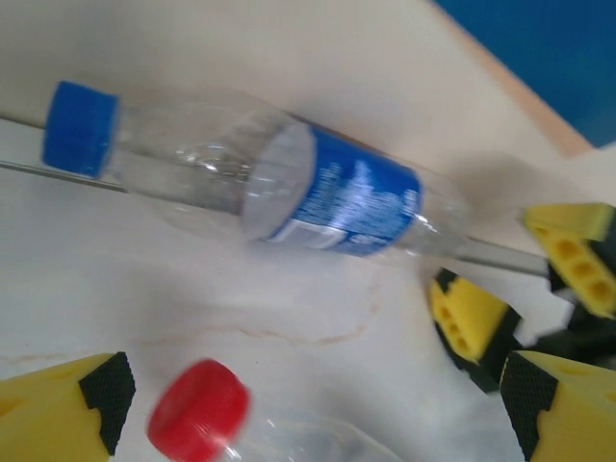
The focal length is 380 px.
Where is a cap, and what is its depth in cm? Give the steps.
Pixel: (199, 414)
Endpoints: (168, 390), (232, 439)
Span in pixels = sqrt((232 - 168)^2 + (439 - 390)^2) = 81 px
Actual span: about 2.7 cm
Distance = focal length * actual span / span in pixels = 380 * 2.7 / 81 = 12.7 cm
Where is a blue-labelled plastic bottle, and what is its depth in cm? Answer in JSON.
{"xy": [218, 156], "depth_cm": 16.3}
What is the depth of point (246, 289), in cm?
19.4
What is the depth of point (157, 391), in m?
0.152
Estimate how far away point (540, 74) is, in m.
0.170
